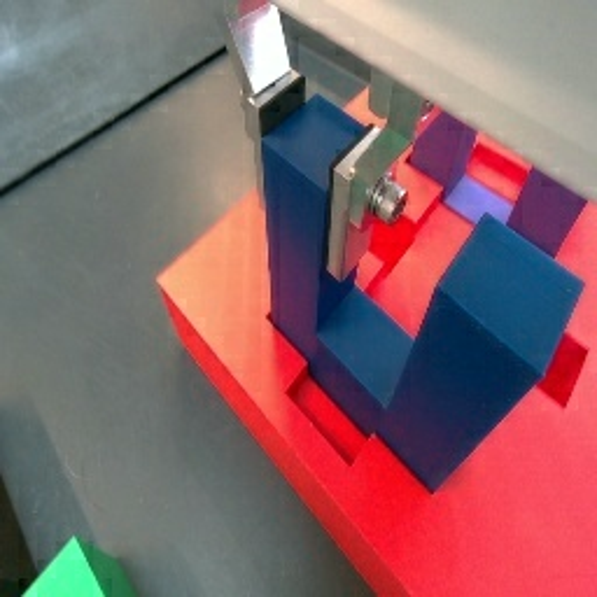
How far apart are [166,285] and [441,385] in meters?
0.157

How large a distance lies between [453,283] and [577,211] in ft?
0.480

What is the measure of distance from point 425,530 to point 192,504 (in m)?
0.129

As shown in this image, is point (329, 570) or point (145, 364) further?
point (145, 364)

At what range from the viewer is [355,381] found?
0.164 m

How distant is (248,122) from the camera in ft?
0.439

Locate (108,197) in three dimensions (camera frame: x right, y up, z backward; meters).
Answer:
(-0.168, 0.070, -0.332)

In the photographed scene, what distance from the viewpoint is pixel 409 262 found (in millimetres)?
227

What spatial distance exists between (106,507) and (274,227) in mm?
162

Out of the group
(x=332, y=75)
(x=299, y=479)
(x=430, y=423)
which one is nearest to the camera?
(x=430, y=423)

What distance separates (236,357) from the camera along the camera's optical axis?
0.190 metres

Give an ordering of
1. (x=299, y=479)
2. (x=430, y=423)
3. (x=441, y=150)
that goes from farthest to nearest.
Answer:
(x=441, y=150)
(x=299, y=479)
(x=430, y=423)

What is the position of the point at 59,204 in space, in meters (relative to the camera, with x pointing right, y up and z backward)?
(-0.212, 0.064, -0.330)

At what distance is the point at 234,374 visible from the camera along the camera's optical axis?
0.186 m

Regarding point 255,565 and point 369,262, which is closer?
point 255,565

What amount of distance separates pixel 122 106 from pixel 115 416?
26.6 centimetres

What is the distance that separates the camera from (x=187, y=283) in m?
0.214

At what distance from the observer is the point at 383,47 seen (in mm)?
75

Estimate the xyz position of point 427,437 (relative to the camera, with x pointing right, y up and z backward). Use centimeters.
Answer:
(5.2, -4.0, -13.9)

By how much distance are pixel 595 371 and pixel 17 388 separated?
34.5 centimetres

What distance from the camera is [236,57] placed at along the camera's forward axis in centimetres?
12.4

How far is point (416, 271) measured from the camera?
0.224 m

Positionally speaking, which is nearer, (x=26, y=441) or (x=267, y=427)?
(x=267, y=427)
